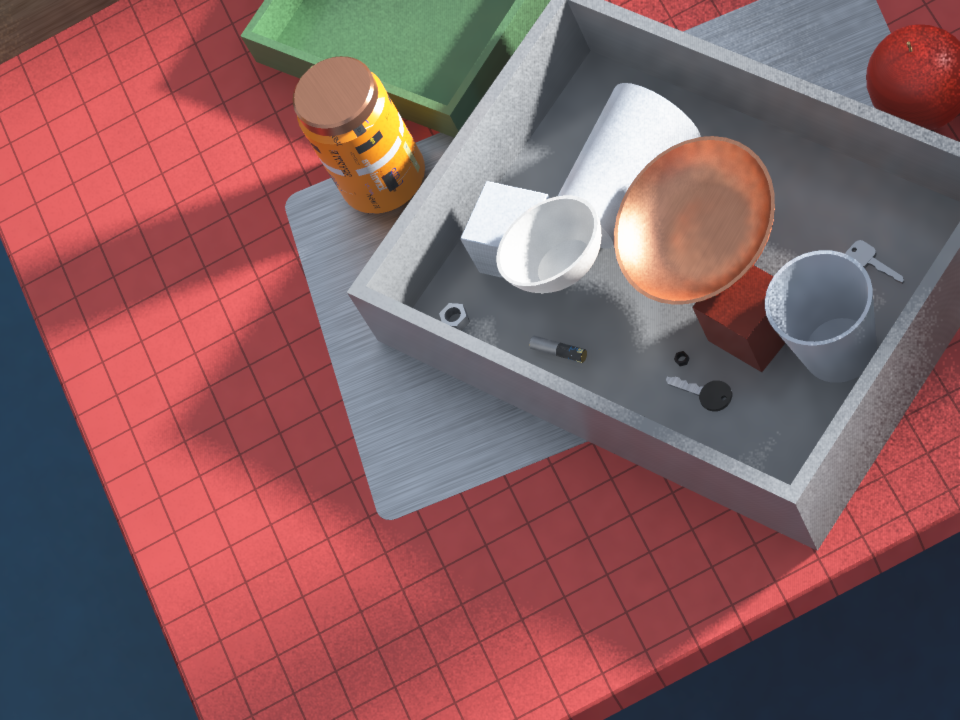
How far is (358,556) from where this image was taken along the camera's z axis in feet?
8.31

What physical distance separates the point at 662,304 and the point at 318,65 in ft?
1.04

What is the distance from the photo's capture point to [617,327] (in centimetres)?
256.0

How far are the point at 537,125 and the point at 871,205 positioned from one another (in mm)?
282

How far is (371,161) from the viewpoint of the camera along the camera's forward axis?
102.80 inches

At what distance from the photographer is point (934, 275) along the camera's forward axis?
2419mm

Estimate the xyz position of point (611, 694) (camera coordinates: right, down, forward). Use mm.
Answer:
(93, 236, 2420)

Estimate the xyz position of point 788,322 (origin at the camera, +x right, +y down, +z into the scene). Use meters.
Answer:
(0.222, -0.027, 2.472)

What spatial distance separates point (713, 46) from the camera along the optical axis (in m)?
2.57

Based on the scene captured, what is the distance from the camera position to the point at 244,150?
274.6 cm

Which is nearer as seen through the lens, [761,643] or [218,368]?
[218,368]

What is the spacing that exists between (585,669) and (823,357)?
0.912 ft

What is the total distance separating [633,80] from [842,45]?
0.539 feet

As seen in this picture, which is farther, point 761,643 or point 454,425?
point 761,643

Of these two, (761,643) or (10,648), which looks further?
(10,648)

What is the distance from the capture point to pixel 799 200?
256.8 cm

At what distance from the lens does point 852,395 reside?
7.845 ft
